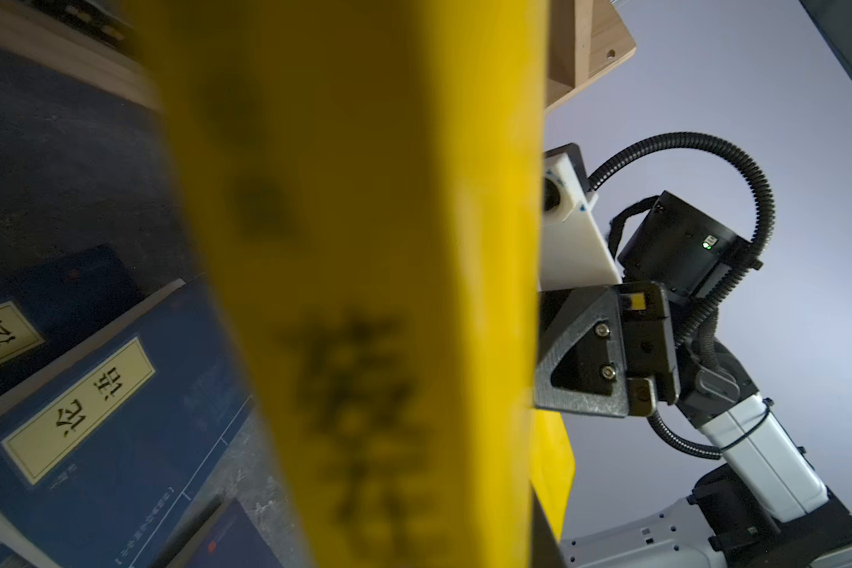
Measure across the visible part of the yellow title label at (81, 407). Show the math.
Real size ~ 2.7 cm
Opposite edges: (67, 389), (96, 426)
Apparent size = sqrt((96 - 67)**2 + (426 - 389)**2) = 47 px
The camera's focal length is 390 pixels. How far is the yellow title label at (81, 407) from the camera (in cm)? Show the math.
Distance = focal length * real size / apparent size = 390 * 2.7 / 47 = 22.4 cm
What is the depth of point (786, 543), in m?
0.371
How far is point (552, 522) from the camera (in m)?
0.167
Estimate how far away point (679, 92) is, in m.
0.768
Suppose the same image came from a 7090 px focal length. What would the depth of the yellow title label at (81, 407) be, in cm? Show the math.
Distance = focal length * real size / apparent size = 7090 * 2.7 / 47 = 407.3 cm
